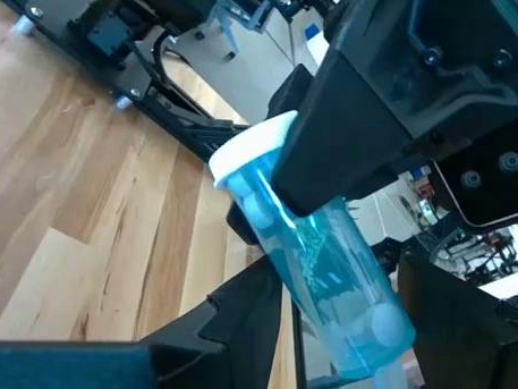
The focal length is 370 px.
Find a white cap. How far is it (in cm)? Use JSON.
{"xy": [260, 140], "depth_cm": 9.7}
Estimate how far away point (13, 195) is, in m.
0.270
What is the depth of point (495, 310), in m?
0.071
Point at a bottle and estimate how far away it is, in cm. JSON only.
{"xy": [317, 250], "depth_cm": 9.7}
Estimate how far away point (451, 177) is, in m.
0.145
